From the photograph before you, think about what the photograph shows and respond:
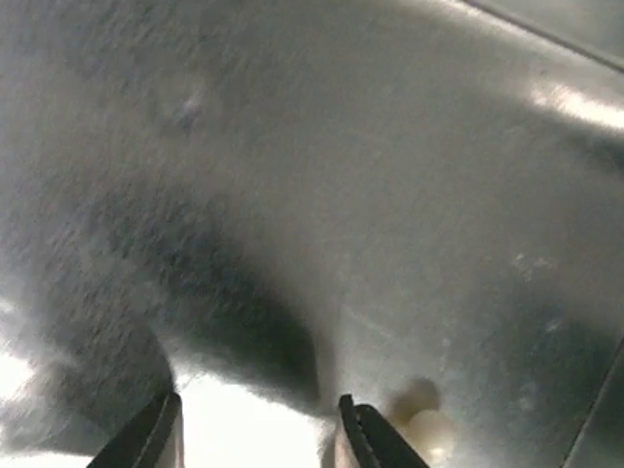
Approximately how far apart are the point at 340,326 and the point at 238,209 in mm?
27

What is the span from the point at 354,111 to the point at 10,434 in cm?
7.2

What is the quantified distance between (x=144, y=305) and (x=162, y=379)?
13 millimetres

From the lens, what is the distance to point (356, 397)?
0.346 feet

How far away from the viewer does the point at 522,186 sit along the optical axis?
0.106 metres

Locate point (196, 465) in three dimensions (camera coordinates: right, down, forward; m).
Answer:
(-0.019, 0.039, 0.100)

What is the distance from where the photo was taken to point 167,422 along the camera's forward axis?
0.268ft

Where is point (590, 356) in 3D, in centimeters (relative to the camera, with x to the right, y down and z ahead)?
(5.3, 2.3, 12.1)

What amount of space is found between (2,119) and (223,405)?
0.055 m

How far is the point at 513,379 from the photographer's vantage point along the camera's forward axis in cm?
11.7

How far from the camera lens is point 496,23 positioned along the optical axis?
0.314 ft

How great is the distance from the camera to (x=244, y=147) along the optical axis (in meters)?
0.087

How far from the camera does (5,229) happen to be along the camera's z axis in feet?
0.263

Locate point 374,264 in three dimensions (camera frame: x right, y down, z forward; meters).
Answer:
(0.010, 0.005, 0.100)

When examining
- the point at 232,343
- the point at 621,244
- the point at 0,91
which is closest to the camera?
the point at 0,91

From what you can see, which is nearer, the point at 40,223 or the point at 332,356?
the point at 40,223

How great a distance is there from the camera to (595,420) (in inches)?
4.87

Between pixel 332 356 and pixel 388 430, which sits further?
pixel 332 356

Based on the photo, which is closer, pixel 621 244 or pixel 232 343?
pixel 232 343

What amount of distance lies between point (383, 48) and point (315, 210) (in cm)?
2.6

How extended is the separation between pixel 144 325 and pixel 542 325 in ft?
0.238

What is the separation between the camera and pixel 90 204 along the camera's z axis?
8.3 cm

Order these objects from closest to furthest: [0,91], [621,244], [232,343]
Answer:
[0,91] < [232,343] < [621,244]
